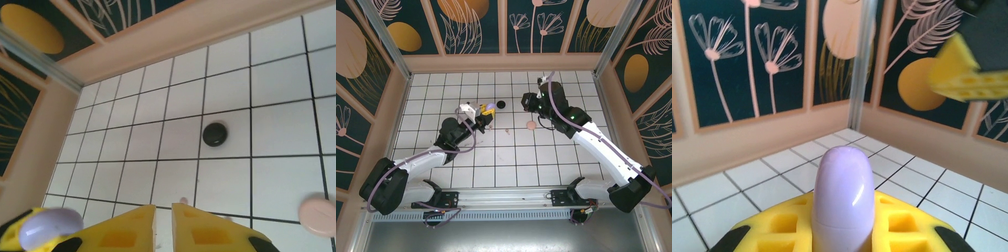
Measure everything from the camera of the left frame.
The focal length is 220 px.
| the pink disc at (318, 215) offset from gripper (L/R) | 20.7 cm right |
| fingertip-to-black disc at (215, 134) distance | 34.2 cm |
| forward reach from the fingertips to the pink disc at (318, 215) | 13.9 cm |
| Camera frame vertical offset sign from the tool axis for the pink disc at (318, 215) | down |
